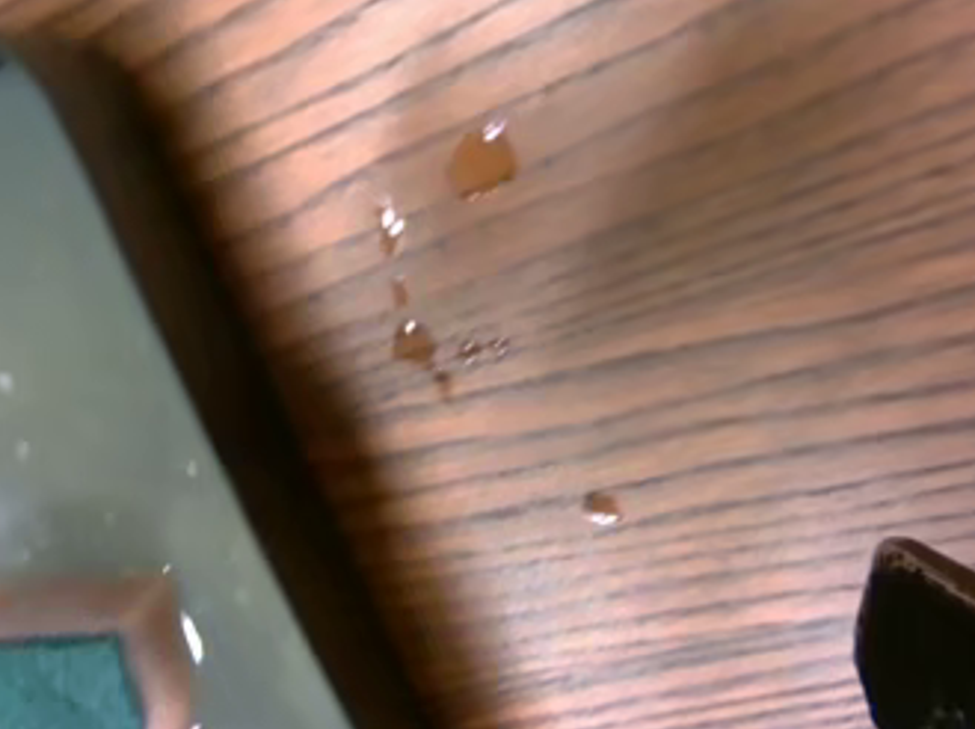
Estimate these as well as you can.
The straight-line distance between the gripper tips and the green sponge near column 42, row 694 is 16.1 centimetres.
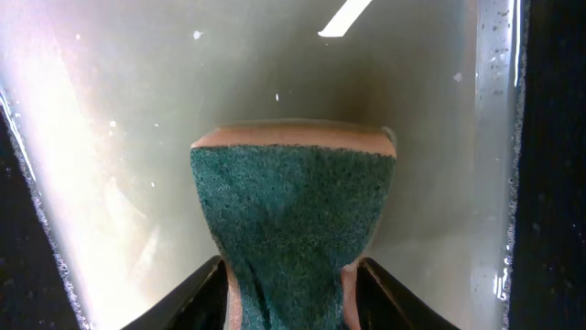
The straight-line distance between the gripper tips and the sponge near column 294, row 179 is 3.6 centimetres.
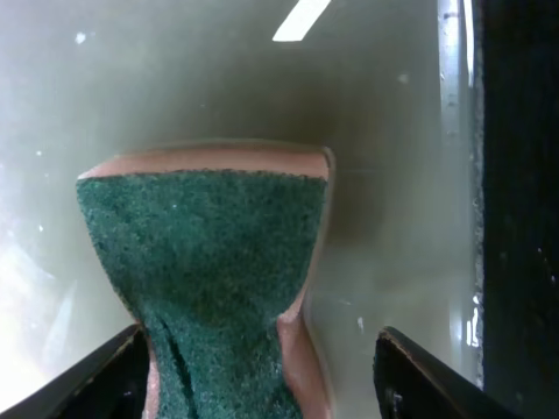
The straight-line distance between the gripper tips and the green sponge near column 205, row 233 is 3.7 centimetres.
